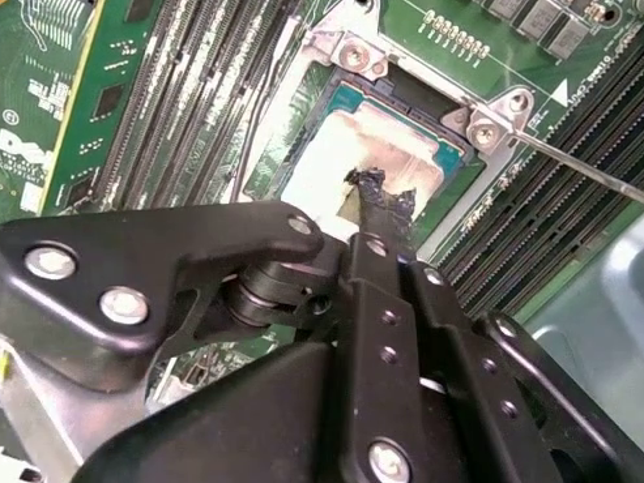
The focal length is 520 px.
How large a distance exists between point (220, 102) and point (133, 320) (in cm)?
10.8

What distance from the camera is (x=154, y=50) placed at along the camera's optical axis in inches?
6.02

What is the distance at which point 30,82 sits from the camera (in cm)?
16.5

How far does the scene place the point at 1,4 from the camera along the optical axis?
152 mm

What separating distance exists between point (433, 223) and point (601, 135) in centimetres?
5.9

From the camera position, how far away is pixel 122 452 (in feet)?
0.180

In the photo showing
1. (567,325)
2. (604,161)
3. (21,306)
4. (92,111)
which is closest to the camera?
(21,306)

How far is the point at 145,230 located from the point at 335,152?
0.285 feet

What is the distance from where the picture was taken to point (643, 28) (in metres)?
0.144

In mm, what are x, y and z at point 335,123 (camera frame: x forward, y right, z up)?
(157, 4, 36)

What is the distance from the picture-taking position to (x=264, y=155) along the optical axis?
17.1 centimetres

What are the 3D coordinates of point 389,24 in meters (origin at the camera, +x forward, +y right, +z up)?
(0.148, 0.019, 0.062)

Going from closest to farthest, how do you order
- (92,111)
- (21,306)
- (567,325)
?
(21,306), (92,111), (567,325)

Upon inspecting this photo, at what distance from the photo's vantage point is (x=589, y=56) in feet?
0.491

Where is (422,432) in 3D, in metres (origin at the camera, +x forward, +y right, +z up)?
(0.069, 0.013, -0.026)

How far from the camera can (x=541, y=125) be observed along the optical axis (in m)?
0.162

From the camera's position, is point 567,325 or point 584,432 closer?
point 584,432

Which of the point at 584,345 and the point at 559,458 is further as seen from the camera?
the point at 584,345

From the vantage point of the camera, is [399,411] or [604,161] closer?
[399,411]

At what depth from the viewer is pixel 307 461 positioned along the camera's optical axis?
64 millimetres

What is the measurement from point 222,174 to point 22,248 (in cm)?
11.0

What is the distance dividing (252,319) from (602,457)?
0.072m

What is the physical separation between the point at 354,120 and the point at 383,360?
3.72 inches
